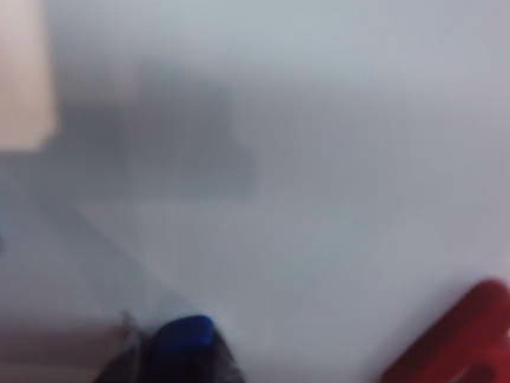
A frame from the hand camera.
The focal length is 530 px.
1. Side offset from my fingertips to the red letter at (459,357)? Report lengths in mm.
right: 51 mm
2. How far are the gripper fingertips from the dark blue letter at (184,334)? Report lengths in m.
0.004 m
